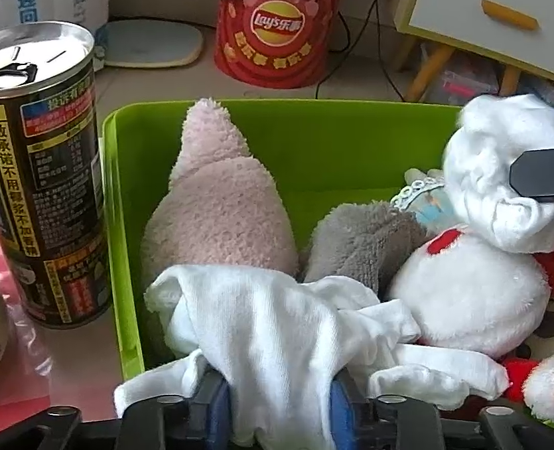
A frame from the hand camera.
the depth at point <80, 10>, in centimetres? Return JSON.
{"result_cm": 85.0}
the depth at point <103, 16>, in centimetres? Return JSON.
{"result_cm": 93.9}
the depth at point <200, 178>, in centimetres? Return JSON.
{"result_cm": 21.3}
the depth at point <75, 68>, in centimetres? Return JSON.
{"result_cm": 14.8}
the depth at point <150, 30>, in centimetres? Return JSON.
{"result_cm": 110.6}
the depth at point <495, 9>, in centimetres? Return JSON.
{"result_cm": 81.5}
